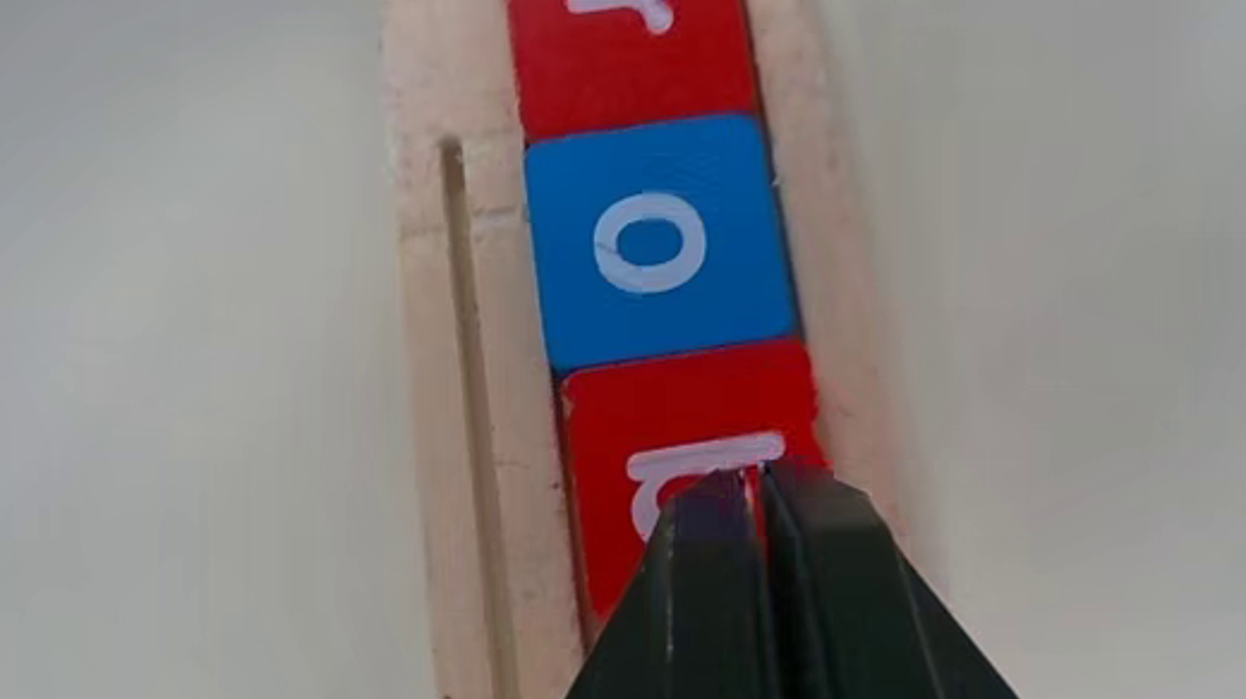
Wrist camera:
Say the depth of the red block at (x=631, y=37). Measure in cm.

Maybe 12.4 cm.

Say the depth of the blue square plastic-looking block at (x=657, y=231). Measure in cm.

Maybe 11.9 cm.

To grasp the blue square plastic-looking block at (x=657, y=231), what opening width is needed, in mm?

31 mm or so.

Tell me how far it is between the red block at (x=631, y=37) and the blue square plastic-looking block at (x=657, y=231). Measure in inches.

1.1 in

